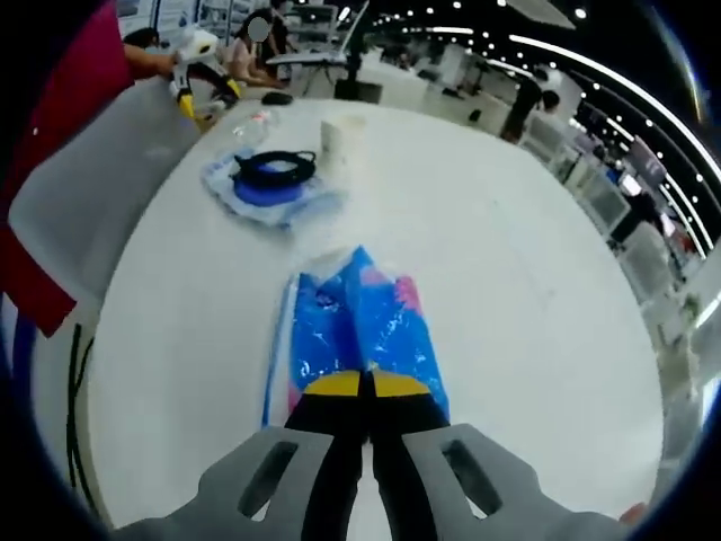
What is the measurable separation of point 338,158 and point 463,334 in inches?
11.32

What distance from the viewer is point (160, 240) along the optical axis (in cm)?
21.5

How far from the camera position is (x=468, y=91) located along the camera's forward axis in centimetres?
388.7

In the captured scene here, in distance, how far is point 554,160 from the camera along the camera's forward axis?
176.7 cm

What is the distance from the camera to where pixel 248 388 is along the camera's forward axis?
0.155 metres

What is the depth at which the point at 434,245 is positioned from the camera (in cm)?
29.0

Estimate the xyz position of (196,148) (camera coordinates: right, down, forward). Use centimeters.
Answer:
(-34.1, -24.1, 35.3)

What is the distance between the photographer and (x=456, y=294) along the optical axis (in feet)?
0.821

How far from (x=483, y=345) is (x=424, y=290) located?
8.8 cm

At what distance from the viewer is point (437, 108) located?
3708mm

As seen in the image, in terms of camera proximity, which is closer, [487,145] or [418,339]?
[418,339]

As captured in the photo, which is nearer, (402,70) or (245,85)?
(245,85)

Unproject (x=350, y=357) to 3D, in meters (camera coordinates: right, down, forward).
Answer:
(-0.008, 0.052, 0.129)

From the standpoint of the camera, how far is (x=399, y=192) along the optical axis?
34.9cm

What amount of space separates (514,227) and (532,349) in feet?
0.770

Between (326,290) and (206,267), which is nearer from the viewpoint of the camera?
(326,290)

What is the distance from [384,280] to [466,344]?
11.9 centimetres

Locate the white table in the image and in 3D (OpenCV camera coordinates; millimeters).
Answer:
[530,328], at (205, 77, 240)
